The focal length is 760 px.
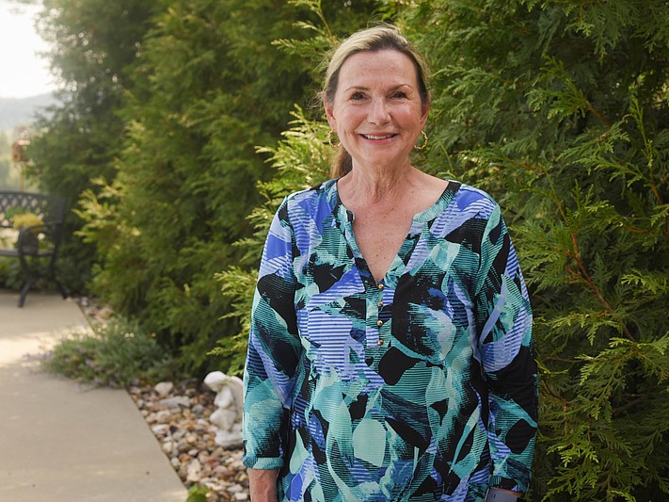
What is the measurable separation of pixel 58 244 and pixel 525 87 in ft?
26.0

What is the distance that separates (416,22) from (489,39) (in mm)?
530

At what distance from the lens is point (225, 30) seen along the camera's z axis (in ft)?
18.1

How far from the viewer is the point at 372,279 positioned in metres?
1.63

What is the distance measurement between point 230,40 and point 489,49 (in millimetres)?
3325

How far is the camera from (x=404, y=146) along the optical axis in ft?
5.74

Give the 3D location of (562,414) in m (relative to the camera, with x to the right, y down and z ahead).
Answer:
(0.66, 0.48, 2.20)

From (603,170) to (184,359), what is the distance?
14.0 feet

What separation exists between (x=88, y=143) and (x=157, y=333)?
4.62 metres

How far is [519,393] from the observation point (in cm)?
171

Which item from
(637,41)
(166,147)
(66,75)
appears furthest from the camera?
(66,75)

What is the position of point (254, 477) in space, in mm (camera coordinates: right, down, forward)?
(-192, 542, 1812)

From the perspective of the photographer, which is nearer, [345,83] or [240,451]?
[345,83]

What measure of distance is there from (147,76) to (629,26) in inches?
284

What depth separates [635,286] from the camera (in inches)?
88.8

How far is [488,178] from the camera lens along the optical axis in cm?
266

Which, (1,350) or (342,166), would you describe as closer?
(342,166)

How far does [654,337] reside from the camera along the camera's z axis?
7.10ft

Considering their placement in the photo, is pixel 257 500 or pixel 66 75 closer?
pixel 257 500

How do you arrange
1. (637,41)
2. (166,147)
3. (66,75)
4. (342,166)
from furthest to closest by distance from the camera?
(66,75) > (166,147) > (637,41) > (342,166)

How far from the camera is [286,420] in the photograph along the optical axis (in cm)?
183

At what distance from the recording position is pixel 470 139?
9.37ft

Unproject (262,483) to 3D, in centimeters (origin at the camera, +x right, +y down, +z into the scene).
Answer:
(-17, 56, 181)
